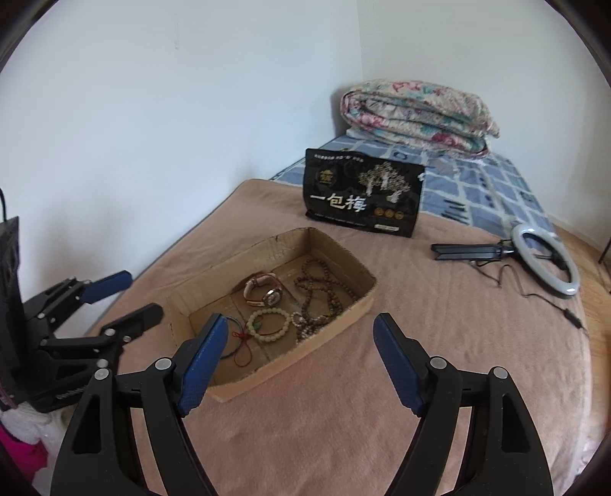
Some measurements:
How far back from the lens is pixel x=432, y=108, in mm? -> Depth: 728 mm.
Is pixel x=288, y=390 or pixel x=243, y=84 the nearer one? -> pixel x=288, y=390
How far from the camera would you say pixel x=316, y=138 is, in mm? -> The camera is 913 mm from pixel x=316, y=138.
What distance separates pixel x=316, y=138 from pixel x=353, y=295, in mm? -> Somewhere around 793 mm.
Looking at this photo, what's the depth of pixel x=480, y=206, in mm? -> That's 535 mm.
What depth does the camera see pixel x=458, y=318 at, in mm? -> It's about 292 mm away.
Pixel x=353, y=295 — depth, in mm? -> It's 341 mm away.
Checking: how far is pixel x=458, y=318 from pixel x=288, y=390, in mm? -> ~268 mm
